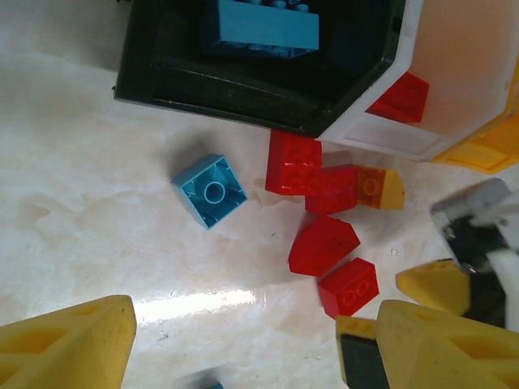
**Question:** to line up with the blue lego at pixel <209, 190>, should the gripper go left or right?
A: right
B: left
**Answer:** B

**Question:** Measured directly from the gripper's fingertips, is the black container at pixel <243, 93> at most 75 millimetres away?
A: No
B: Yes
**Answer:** A

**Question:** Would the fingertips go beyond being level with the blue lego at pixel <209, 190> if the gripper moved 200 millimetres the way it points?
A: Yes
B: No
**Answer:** A

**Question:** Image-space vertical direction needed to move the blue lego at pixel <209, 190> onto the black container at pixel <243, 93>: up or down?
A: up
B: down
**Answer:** A

